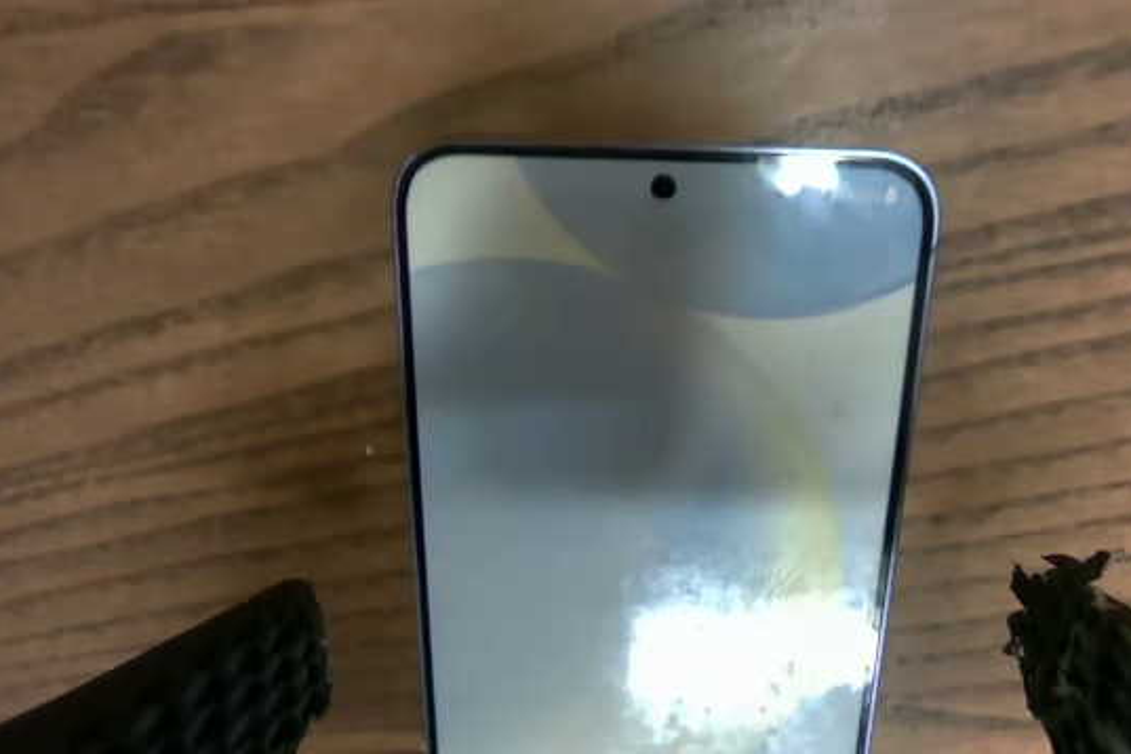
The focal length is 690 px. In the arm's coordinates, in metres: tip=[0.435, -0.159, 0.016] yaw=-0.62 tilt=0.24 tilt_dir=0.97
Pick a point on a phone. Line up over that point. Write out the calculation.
Phone: at (664, 300)
Going straight down, the gripper lands at: (649, 573)
Gap right in the picture ≈ 0.002 m
Gap up in the picture ≈ 0.043 m
Picture right, in the arm's axes = (cos(yaw), sin(yaw)) = (cos(-0.62), sin(-0.62)) = (0.814, -0.581)
Picture up, in the arm's axes = (-sin(yaw), cos(yaw)) = (0.581, 0.814)
Move = gap right × picture right + gap up × picture up = 0.002 × (0.814, -0.581) + 0.043 × (0.581, 0.814) = (0.027, 0.034) m
Goal = tip + move = (0.435, -0.159) + (0.027, 0.034) = (0.462, -0.125) m
Distance to move = √(0.027² + 0.034²) = 0.043 m
Lined up to begin with (within 0.02 m)? 0.043 ≥ 0.02, so no
